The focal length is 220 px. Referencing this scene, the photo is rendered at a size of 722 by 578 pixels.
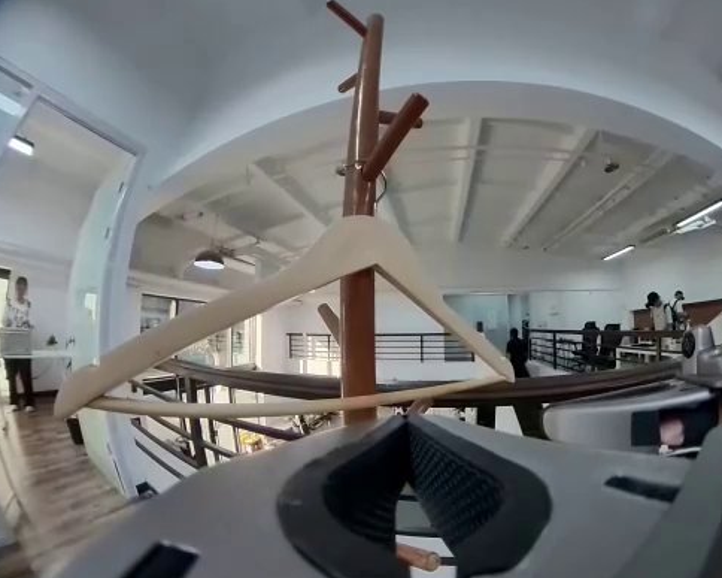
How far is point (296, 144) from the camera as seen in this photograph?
1157 mm

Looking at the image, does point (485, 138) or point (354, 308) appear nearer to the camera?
point (354, 308)

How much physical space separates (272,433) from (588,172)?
4.647 metres

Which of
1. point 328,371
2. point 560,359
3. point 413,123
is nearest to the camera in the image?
point 413,123

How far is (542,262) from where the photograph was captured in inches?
181.11

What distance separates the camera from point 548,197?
3.053m

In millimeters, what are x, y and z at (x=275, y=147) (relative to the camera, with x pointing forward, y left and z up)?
(1164, 502, 797)

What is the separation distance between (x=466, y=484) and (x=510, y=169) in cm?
408.3

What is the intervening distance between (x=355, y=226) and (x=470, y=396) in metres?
0.616

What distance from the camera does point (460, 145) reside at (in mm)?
2573

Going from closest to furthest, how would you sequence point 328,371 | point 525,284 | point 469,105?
point 469,105 → point 525,284 → point 328,371

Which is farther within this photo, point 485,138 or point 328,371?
point 328,371

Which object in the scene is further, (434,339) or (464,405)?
(434,339)

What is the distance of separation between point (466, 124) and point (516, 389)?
3.100 m

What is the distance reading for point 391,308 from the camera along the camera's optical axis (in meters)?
6.081

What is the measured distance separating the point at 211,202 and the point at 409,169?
11.210 feet

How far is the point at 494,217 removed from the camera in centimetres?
420.9

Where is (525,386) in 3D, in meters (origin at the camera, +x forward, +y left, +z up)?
(0.520, -0.483, -0.288)

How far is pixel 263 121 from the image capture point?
39.71 inches

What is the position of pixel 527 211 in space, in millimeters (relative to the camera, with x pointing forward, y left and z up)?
(3595, -3200, 1612)

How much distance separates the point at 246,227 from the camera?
4552 mm

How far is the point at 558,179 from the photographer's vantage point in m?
2.493

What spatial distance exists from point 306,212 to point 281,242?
138.6 centimetres
